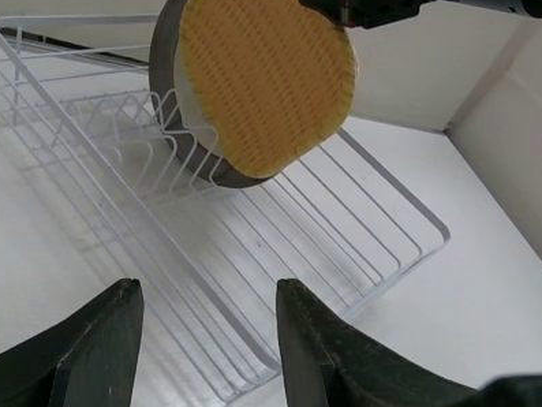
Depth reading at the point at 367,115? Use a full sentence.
The range from the camera to the point at 367,115 is 999 millimetres.
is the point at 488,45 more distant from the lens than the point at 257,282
yep
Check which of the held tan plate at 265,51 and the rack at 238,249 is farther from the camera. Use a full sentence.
In this photo, of the held tan plate at 265,51 and the rack at 238,249, the more distant one is the rack.
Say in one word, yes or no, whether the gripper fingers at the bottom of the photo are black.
Yes
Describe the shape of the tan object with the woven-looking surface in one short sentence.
It is round and flat, like a disc.
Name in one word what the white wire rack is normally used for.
Drying
